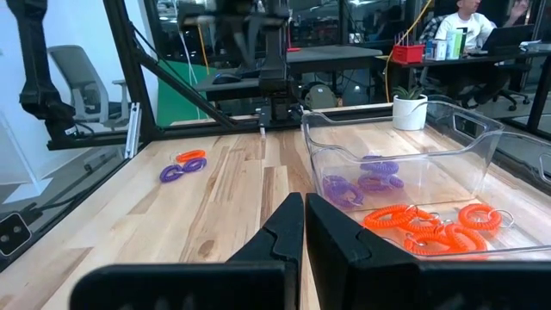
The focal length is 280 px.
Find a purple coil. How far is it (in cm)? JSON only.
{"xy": [383, 167], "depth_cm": 36.0}
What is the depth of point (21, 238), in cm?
36.6
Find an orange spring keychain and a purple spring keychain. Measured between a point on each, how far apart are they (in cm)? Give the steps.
Orange spring keychain: pixel (402, 212), depth ~ 36.0 cm
Purple spring keychain: pixel (337, 186), depth ~ 38.0 cm
Offset in the image plane ~ 8.5 cm
Depth offset = 38.0 - 36.0 = 2.0 cm
Total distance = sqrt(offset in the image plane**2 + depth offset**2) = sqrt(8.5**2 + 2.0**2) = 8.7 cm
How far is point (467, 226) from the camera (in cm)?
33.4
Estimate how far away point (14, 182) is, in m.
2.345
